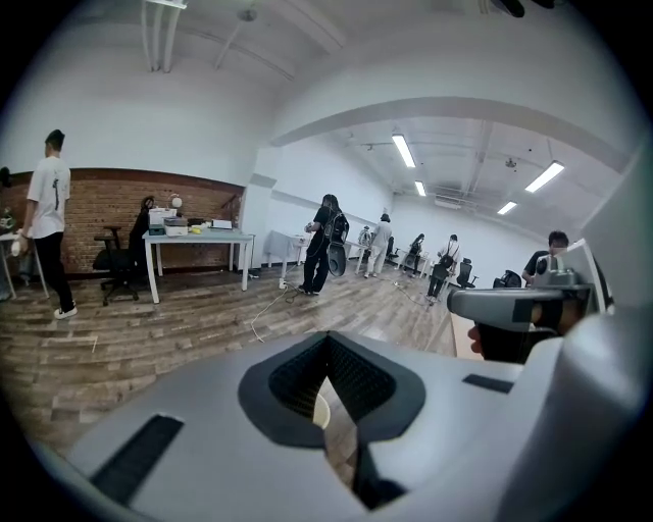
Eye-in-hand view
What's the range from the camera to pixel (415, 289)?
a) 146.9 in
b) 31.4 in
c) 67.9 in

a

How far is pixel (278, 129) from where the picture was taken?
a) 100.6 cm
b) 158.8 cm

b

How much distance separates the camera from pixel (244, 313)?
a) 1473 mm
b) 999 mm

a

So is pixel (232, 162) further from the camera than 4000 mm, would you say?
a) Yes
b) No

b

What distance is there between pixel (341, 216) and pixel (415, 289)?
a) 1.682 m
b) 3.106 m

b

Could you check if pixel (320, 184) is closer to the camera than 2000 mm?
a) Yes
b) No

b

